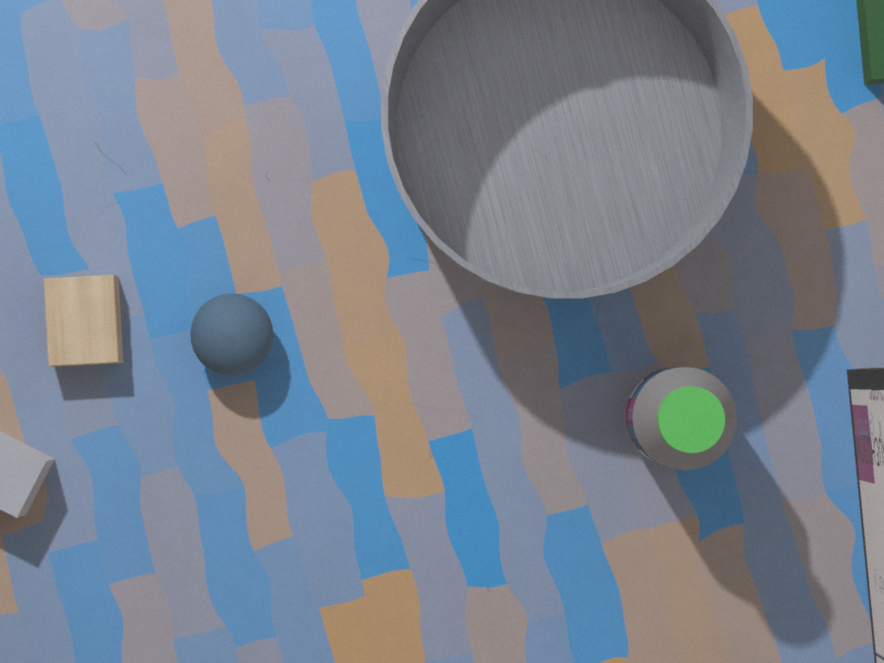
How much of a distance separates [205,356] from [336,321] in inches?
2.81

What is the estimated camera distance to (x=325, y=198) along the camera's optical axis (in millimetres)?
1430

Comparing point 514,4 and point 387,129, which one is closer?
point 387,129

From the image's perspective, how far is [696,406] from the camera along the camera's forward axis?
131.9 cm

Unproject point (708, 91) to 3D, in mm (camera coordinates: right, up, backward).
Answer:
(130, 117, -1427)

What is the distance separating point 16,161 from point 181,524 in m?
0.195

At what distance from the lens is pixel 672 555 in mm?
1428

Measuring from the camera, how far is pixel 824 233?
1.430 m

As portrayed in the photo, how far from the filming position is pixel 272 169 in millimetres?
1431

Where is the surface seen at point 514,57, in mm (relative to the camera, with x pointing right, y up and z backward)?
(35, 134, -1427)

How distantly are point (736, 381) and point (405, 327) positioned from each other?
16.4cm

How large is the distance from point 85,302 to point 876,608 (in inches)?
15.85

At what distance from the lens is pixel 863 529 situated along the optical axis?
133.9 cm

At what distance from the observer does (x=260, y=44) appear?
1.432 m

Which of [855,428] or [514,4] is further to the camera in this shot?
[514,4]

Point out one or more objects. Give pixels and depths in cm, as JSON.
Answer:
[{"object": "ball", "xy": [231, 334], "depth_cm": 138.9}]

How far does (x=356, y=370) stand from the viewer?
142.9cm
